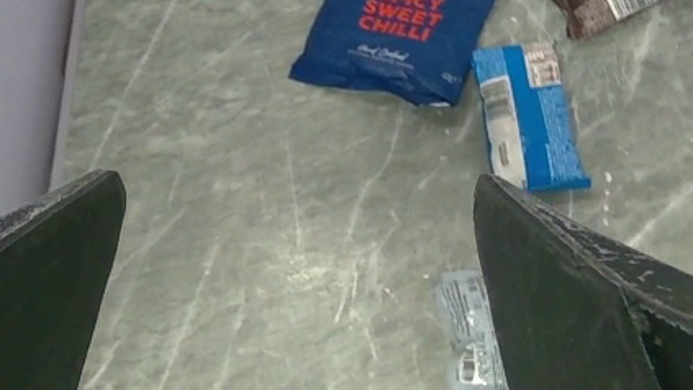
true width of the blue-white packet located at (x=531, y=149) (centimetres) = 5.6
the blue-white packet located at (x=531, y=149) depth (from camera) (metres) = 0.422
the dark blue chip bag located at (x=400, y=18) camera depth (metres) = 0.494
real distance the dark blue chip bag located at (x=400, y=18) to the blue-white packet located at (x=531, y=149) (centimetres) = 14.3
